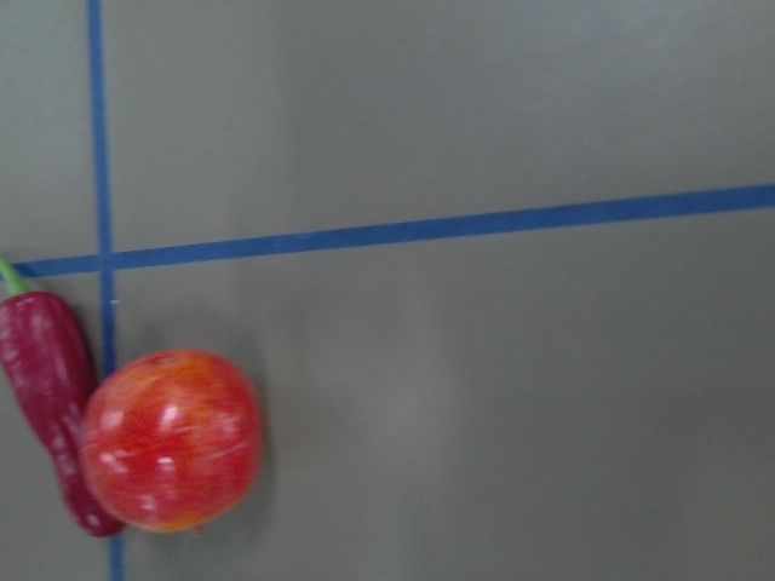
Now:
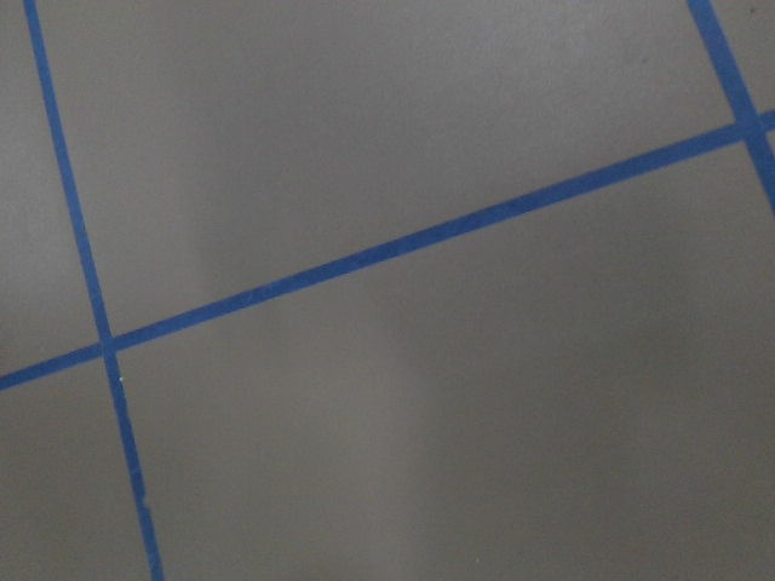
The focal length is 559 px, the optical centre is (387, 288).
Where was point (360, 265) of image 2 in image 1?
[415, 237]
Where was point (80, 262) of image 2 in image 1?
[95, 159]
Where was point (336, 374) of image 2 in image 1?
[359, 354]
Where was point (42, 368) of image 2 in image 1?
[30, 268]
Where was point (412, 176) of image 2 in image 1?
[501, 146]
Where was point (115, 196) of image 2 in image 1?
[149, 93]
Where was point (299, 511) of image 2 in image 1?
[284, 495]
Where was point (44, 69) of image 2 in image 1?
out of view
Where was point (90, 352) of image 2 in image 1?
[85, 263]
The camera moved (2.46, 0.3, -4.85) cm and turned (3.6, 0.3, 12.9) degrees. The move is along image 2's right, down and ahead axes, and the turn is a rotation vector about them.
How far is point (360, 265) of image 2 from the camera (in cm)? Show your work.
In image 1: (415, 237)
Lens distortion: small
Corrected for the turn = (415, 237) rotated by (-3.6, -0.3, -12.9) degrees = (404, 267)
Parallax in x = 404 - 360 = 44 px
Pixels from centre = 404 - 387 = 17 px
Depth = (focal length * move right - pixels from centre * move ahead) / parallax = (559 * 2.46 - 17 * (-4.85)) / 44 = (1375.14 - (-82.45)) / 44 = 1457.59 / 44 = 33.1 cm
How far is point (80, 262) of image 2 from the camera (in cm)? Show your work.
In image 1: (95, 159)
Lens distortion: small
Corrected for the turn = (95, 159) rotated by (-3.6, -0.3, -12.9) degrees = (76, 263)
Parallax in x = 76 - 80 = -4 px, too small to triangulate
Depth ≈ 38.4 cm
